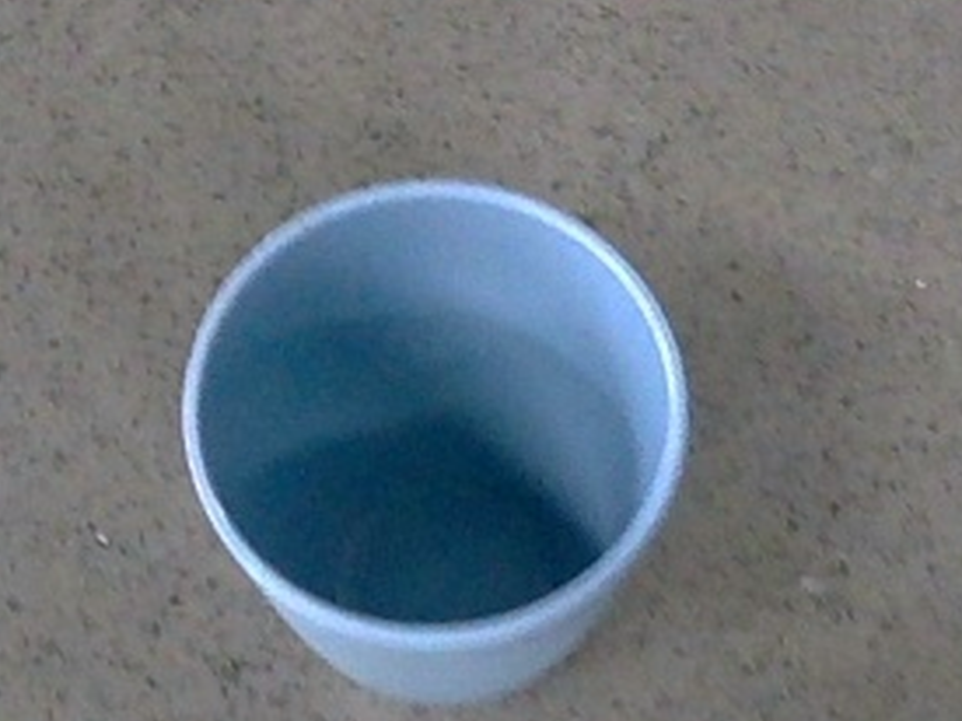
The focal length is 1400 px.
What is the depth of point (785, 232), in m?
0.347
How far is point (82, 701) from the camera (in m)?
0.303
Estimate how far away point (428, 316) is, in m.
0.256
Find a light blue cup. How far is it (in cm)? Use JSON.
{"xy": [432, 404], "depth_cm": 28.4}
